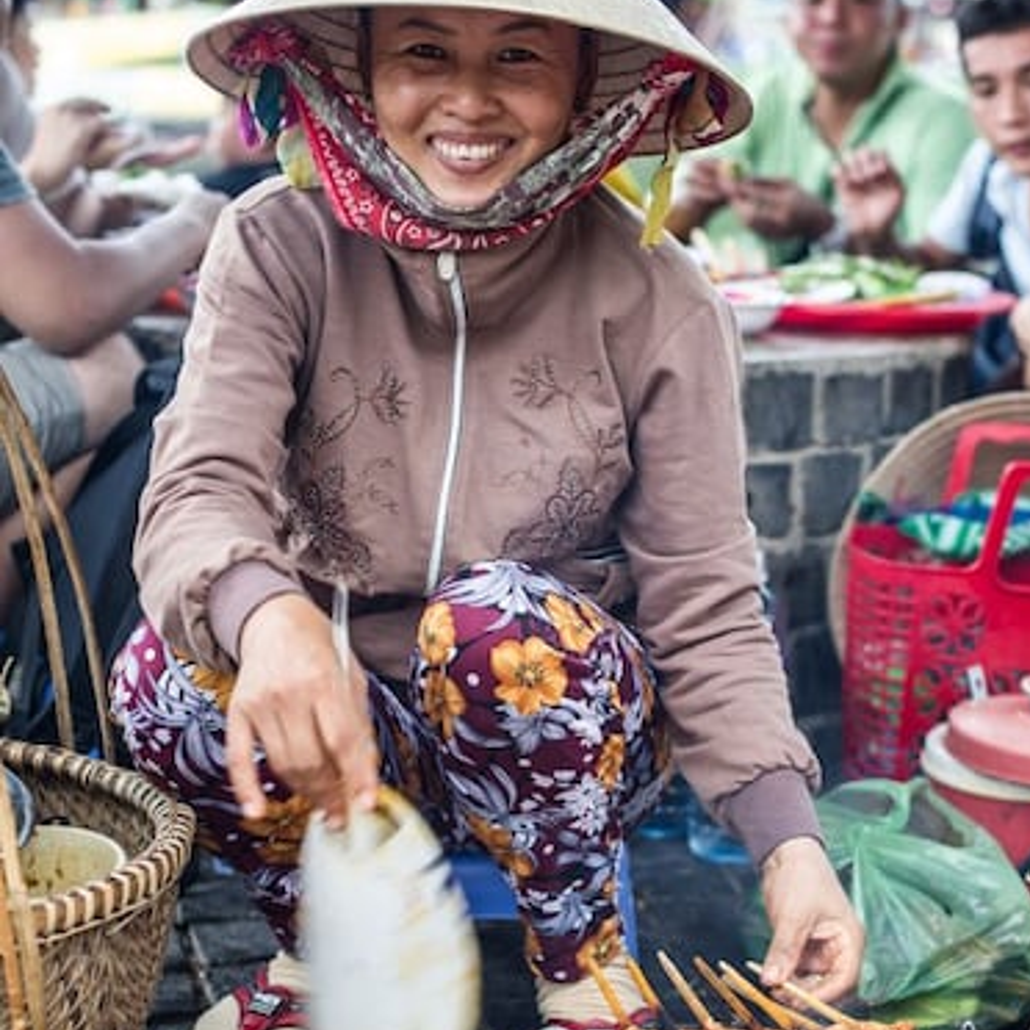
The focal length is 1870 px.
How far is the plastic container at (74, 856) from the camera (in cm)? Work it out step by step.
Edge pixels: (21, 861), (126, 861)
Actual size ≈ 14.4 cm
Apparent size = 126 - 21 = 105 px
Depth = focal length · actual size / apparent size = 1870 · 14.4 / 105 = 256.5 cm
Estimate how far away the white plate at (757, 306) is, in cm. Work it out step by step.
Edge pixels: (737, 277), (762, 334)
Actual size ≈ 14.5 cm
Apparent size = √((762 - 737)² + (334 - 277)²) = 62 px
Depth = focal length · actual size / apparent size = 1870 · 14.5 / 62 = 437.3 cm
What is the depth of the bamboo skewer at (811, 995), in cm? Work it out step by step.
Edge pixels: (760, 979), (855, 1018)
Actual size ≈ 12.2 cm
Apparent size = √((855 - 760)² + (1018 - 979)²) = 103 px
Depth = focal length · actual size / apparent size = 1870 · 12.2 / 103 = 221.5 cm
